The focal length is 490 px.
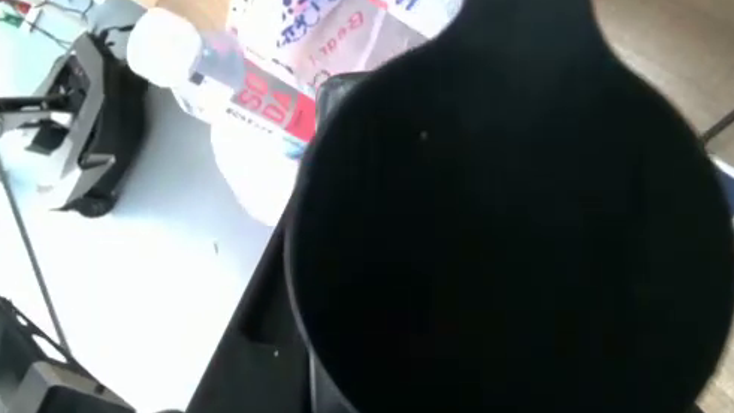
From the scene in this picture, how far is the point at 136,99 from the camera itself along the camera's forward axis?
1809 millimetres

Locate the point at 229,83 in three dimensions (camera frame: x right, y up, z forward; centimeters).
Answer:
(-8.3, 7.5, 29.8)

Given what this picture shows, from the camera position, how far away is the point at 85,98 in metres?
1.693

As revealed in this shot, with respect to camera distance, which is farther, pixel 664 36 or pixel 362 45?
pixel 362 45

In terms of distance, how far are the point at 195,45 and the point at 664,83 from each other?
0.276 metres

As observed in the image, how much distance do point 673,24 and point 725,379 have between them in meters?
0.200

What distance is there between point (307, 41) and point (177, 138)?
4.457 feet

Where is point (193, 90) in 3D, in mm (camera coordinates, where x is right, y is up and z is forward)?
(-106, 71, 299)

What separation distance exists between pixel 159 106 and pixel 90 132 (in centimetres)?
24.5

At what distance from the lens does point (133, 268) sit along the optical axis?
173.8 cm

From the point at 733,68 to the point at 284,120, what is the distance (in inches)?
10.45

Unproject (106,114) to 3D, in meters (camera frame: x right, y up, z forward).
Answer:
(-0.898, 0.317, 1.687)

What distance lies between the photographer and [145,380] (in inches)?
64.46

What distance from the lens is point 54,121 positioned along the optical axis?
178.7 centimetres

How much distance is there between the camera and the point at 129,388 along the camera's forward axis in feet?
5.539

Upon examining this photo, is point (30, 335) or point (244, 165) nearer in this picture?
point (244, 165)

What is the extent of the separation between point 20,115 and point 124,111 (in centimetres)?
36.1

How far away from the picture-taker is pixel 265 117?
1.065ft

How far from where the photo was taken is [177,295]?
157.5 cm

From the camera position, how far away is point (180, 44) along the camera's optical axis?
29.4 cm
